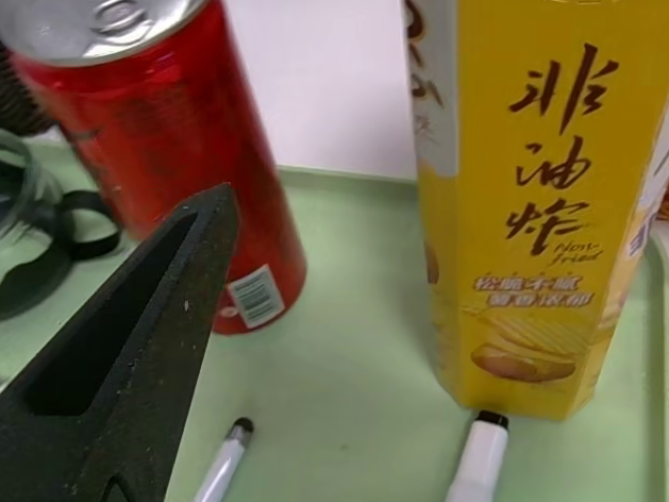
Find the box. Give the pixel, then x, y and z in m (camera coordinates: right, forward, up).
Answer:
(547,135), at (0.042, 0.133, 0.023)

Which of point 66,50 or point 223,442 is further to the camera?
point 223,442

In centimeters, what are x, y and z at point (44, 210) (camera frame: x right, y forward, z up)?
(-11.8, 30.6, 1.7)

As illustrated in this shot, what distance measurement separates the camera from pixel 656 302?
0.915 ft

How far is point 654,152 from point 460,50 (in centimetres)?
4.5

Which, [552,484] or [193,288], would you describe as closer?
[193,288]

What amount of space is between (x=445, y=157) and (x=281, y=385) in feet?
0.55

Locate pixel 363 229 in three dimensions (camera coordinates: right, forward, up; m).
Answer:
(0.015, 0.335, 0.010)

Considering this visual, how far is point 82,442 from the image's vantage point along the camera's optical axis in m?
0.08

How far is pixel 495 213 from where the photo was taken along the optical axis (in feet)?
0.52

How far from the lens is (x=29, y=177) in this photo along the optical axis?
29.9 cm

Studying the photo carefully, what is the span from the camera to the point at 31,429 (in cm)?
8.1

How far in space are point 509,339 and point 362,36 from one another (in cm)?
26.2

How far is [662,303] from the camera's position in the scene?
10.85 inches

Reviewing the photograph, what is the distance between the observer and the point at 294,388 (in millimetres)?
290

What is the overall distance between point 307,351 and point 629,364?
13.4 cm

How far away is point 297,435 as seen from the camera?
277 mm

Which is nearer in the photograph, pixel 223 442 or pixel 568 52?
pixel 568 52
